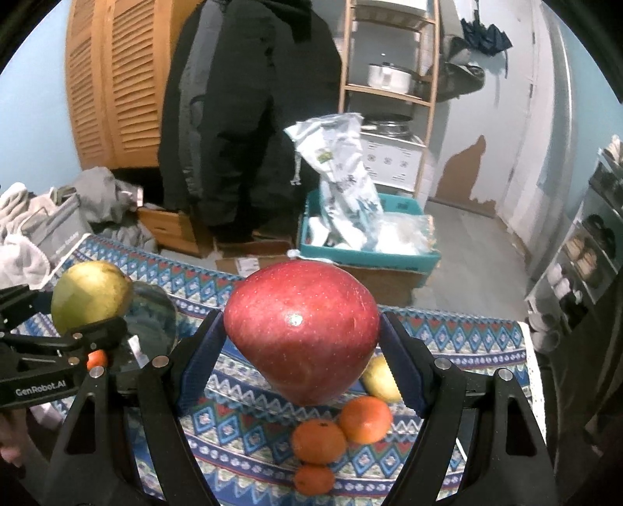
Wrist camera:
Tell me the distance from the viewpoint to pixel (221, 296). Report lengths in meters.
Approximately 0.398 m.
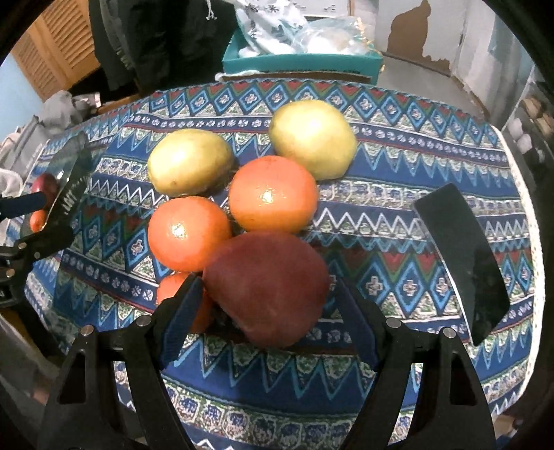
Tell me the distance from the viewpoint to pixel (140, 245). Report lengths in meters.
Approximately 0.183 m.
